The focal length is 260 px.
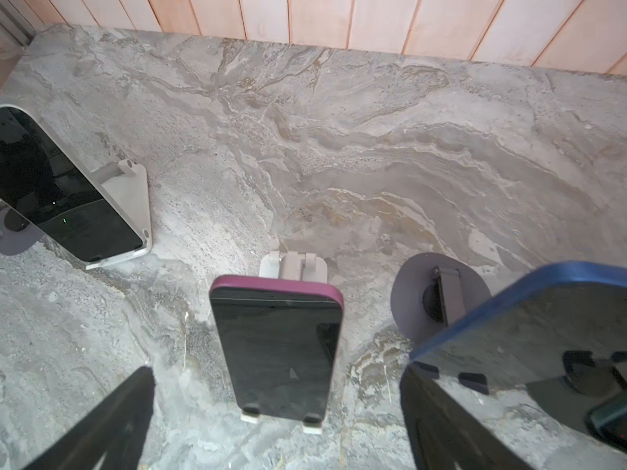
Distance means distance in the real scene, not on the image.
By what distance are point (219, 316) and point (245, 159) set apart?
20.7 centimetres

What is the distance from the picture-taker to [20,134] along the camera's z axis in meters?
0.151

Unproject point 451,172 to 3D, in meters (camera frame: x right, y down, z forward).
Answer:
(0.142, -0.062, 0.299)

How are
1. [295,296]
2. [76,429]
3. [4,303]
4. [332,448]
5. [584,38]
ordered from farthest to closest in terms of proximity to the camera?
[584,38] → [4,303] → [332,448] → [295,296] → [76,429]

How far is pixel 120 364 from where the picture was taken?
0.236 meters

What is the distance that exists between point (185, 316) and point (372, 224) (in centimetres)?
20.9

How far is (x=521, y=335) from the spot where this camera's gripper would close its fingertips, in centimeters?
12.7

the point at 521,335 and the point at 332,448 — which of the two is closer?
the point at 521,335

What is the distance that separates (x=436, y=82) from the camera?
0.335 meters

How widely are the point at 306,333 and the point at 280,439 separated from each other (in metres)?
0.139

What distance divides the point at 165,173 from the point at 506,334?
13.23 inches

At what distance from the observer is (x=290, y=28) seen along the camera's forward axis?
13.42 inches

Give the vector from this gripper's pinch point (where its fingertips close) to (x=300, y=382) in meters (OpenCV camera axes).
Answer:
(0.005, 0.044, 0.084)

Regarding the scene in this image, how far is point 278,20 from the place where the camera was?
0.335m

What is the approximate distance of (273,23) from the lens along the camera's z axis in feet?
1.113

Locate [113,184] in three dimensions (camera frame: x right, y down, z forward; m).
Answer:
(-0.239, -0.056, 0.282)

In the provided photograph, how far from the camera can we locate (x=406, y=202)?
28.9 cm

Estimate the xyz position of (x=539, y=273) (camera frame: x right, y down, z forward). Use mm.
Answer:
(86, 14, 116)

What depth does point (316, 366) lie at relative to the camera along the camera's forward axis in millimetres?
164

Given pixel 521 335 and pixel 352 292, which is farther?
pixel 352 292

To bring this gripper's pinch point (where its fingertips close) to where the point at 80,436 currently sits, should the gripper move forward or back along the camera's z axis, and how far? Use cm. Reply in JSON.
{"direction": "back", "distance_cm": 3.7}

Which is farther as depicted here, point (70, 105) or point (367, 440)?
point (70, 105)

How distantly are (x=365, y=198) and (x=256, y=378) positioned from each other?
19.4 centimetres

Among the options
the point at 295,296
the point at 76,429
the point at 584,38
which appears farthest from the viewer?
the point at 584,38

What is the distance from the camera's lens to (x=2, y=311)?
0.248 m

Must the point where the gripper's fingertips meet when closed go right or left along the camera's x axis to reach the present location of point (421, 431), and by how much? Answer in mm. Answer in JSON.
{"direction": "right", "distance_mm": 48}

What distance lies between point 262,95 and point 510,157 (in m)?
0.285
